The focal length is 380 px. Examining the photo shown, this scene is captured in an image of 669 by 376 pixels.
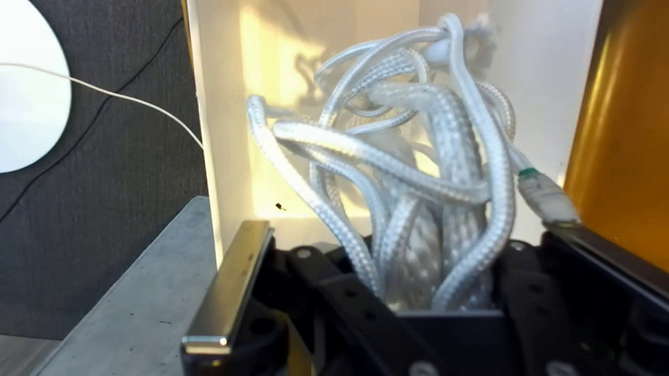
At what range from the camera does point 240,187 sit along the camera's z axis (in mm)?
395

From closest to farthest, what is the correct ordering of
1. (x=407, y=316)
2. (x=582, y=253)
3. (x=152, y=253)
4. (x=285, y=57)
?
(x=407, y=316) < (x=582, y=253) < (x=285, y=57) < (x=152, y=253)

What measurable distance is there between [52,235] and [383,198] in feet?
4.69

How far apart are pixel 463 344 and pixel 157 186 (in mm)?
1249

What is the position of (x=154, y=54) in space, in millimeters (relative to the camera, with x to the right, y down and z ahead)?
(-500, -376, 1071)

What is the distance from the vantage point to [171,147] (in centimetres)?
115.5

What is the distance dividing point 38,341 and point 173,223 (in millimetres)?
761

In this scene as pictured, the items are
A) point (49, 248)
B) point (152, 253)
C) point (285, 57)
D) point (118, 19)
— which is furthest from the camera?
point (49, 248)

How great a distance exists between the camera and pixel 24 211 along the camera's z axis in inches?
47.36

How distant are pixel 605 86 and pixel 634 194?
144mm

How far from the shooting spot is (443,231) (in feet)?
0.45

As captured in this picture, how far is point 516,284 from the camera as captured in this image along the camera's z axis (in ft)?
0.33

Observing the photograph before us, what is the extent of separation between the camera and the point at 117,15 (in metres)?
1.04

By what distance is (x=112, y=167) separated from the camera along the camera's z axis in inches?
46.04

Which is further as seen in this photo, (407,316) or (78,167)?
(78,167)

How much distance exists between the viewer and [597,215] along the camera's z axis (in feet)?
1.59

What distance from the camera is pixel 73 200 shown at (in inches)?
47.16

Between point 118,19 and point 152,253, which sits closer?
point 152,253

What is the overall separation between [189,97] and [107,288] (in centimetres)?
71.3

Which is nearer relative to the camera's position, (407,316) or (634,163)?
(407,316)

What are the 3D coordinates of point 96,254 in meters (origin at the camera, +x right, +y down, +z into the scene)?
(-0.773, 0.213, 1.254)

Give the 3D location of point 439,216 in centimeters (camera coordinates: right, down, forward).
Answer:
(3.8, 1.0, 13.8)

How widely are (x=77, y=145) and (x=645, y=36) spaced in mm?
1326
